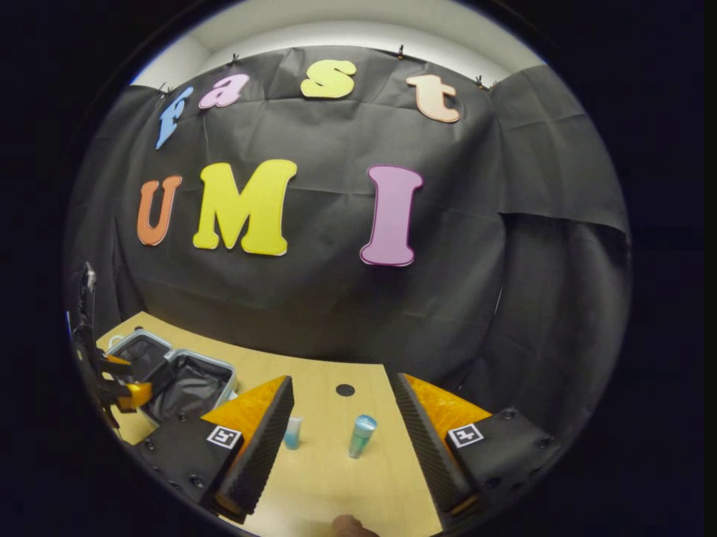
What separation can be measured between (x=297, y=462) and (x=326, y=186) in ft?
2.66

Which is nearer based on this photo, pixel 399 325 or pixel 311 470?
pixel 311 470

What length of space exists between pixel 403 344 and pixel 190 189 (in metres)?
0.97

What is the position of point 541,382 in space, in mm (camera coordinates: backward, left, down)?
(-526, -587, 382)

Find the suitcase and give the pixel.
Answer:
(181, 380)

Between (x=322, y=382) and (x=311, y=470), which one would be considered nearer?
(x=311, y=470)

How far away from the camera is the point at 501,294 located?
2.618 feet

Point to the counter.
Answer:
(323, 485)

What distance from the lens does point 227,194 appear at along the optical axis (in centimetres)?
66.9

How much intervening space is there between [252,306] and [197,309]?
0.22 metres

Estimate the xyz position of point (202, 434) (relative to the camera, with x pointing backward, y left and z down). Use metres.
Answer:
(-0.054, 0.056, 0.066)

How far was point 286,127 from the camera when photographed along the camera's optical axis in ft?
2.14

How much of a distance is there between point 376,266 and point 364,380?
403mm

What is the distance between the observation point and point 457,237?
2.482 ft

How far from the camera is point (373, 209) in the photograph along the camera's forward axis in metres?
0.70

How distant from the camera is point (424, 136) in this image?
0.68 meters

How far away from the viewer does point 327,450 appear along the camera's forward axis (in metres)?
0.39

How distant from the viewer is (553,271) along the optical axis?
1.910ft

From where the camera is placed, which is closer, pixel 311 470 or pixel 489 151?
pixel 311 470
